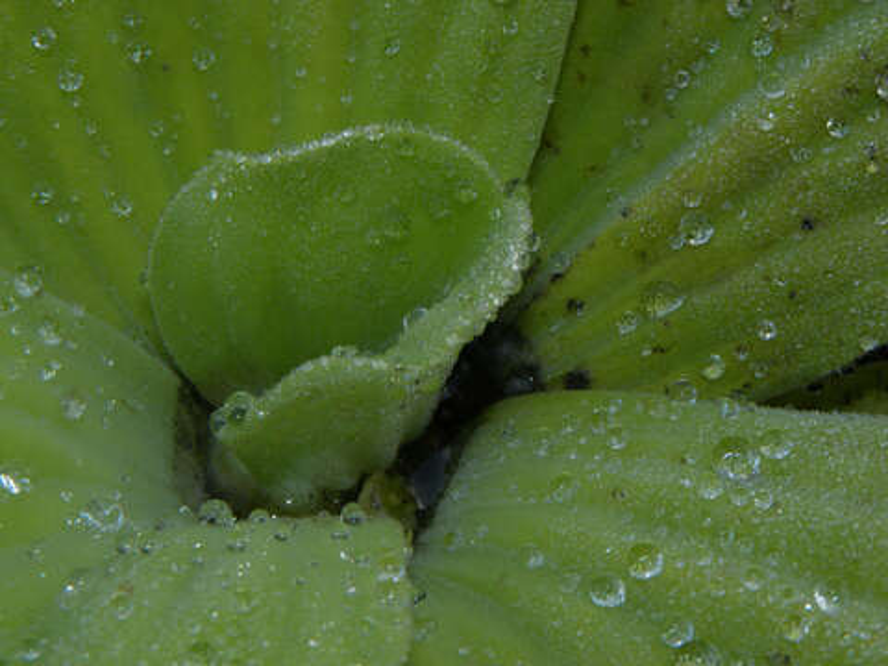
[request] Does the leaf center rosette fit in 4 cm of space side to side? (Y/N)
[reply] Y.
